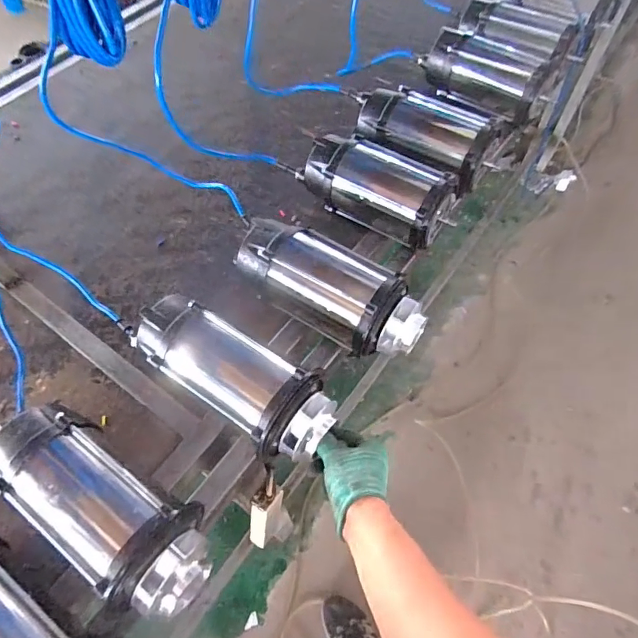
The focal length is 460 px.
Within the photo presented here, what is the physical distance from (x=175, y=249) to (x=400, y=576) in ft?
2.23

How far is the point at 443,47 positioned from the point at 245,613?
1.50 m

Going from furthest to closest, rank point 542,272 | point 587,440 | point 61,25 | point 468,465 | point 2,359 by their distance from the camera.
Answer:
1. point 542,272
2. point 468,465
3. point 587,440
4. point 2,359
5. point 61,25

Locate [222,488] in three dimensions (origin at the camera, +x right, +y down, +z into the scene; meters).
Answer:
(-0.134, 0.236, 0.636)

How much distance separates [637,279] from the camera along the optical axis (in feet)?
5.60

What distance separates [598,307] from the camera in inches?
71.07

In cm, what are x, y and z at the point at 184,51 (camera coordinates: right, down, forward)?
(-33.8, -67.1, 115.0)

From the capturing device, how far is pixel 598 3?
1.07 m

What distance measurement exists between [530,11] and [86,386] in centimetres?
120.9

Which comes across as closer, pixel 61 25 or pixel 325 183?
pixel 61 25

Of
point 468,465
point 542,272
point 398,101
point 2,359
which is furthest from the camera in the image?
point 542,272

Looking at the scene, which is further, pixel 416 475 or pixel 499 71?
pixel 416 475

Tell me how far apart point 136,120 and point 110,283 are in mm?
482

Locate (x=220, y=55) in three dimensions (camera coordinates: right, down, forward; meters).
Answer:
(-0.252, -0.673, 1.171)

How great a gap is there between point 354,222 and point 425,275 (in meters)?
1.35

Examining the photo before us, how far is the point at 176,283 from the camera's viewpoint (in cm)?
81.6

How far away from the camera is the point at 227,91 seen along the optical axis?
119.8cm

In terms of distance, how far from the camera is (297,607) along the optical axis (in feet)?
4.11

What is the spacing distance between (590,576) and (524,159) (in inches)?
65.82

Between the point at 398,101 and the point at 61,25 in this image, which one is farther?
the point at 398,101

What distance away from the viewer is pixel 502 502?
4.316ft

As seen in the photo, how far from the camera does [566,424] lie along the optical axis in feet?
4.78

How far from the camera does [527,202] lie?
2050 mm
